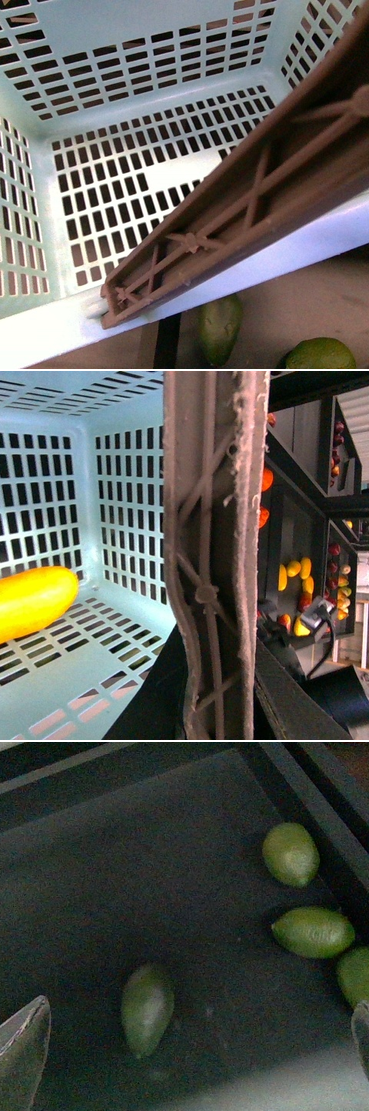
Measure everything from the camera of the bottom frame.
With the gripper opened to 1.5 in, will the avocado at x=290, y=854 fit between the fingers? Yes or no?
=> No.
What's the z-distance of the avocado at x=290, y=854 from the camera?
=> About 43.2 cm.
